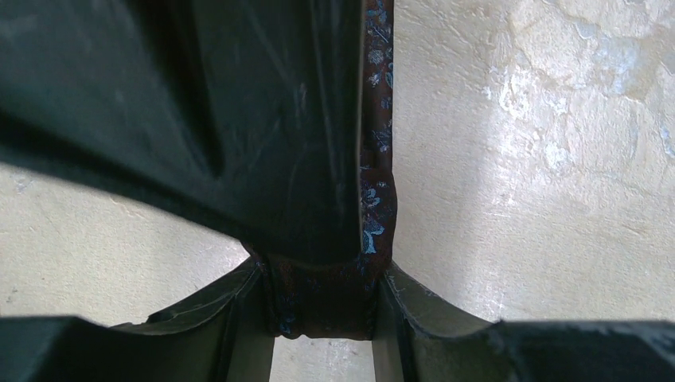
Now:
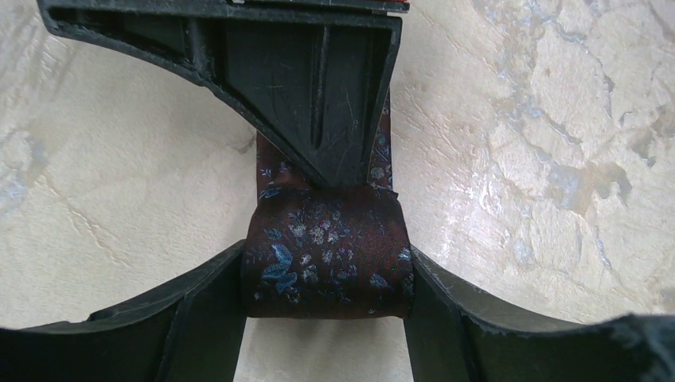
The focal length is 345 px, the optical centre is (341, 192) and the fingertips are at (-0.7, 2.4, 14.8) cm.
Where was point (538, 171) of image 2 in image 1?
[579, 51]
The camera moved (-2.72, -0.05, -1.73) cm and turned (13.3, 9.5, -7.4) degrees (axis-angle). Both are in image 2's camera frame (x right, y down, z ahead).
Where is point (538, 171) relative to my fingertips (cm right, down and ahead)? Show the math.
Same point in image 1: (579, 51)
Lens distortion: small
With the camera's turn undone = (579, 51) rotated by (-13.3, -9.5, 7.4) degrees = (502, 169)
Disparity in x = 502 - 538 = -36 px
Pixels from centre = 502 - 341 = 161 px
Depth = (focal length × move right - pixels from centre × move ahead) / disparity = (345 × (-2.72) - 161 × (-1.73)) / (-36) = (-938.4 - (-278.53)) / (-36) = -659.87 / (-36) = 18.3 cm
Right of the camera = (x - centre x) × depth / focal length = (538 - 341) × 18.3 / 345 = 10.4 cm
Down from the camera = (y - centre y) × depth / focal length = (171 - 192) × 18.3 / 345 = -1.1 cm
From the fingertips = (right, down, depth) - fingertips = (10.4, -1.1, 18.3) - (-0.7, 2.4, 14.8) = (11.1, -3.5, 3.5) cm
Would the fingertips close on that exact spot? no
